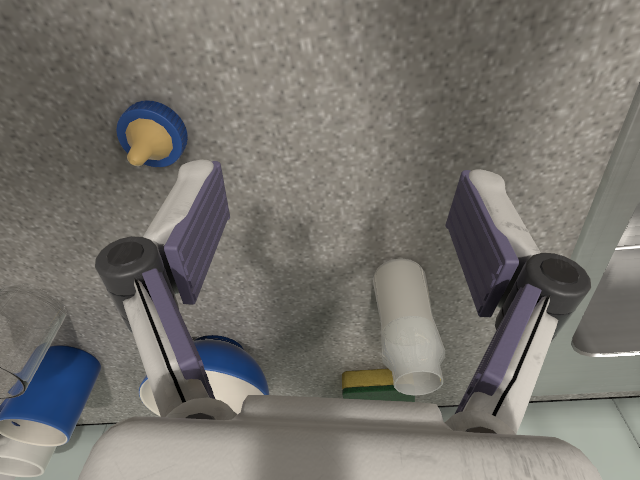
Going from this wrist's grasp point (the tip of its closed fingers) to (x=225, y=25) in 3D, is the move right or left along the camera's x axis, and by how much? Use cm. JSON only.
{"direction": "left", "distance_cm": 6.7}

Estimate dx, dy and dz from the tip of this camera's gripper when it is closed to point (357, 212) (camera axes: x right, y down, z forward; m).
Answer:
(0.027, -0.012, 0.212)

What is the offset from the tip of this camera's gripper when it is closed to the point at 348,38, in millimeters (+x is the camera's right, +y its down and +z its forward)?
(12, -119, 117)

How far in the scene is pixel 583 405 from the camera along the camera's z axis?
568mm

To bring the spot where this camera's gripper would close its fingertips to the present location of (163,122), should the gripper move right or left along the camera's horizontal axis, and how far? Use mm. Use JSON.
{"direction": "left", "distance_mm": 119}

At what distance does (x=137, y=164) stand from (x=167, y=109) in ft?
0.163

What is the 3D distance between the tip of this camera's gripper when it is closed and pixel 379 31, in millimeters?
170

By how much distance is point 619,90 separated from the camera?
273 mm

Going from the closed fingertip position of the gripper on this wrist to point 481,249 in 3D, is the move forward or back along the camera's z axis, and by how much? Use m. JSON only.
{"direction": "back", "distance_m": 0.023}

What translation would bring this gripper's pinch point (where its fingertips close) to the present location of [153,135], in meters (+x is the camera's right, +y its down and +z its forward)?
(-0.125, -0.061, 0.139)

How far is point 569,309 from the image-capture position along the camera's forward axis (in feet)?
0.305

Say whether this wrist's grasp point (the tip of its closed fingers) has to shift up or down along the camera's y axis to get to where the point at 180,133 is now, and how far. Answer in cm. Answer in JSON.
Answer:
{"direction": "up", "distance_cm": 6.5}

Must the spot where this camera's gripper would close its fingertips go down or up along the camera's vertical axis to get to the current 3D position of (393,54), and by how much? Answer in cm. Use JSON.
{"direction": "up", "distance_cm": 11.1}

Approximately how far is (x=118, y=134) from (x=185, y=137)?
0.153ft

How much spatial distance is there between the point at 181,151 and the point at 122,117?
0.146 ft

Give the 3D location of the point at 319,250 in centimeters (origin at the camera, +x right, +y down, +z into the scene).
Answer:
(0.0, 1.0, 38.0)

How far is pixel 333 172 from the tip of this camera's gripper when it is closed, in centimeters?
19.0

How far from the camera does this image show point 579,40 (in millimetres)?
252

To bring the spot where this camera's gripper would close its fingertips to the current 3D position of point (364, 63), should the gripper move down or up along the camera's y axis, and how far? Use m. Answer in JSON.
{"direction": "up", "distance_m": 0.107}

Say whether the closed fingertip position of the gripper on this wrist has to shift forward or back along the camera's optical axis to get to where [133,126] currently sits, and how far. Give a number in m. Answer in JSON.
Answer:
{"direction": "forward", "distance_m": 0.140}
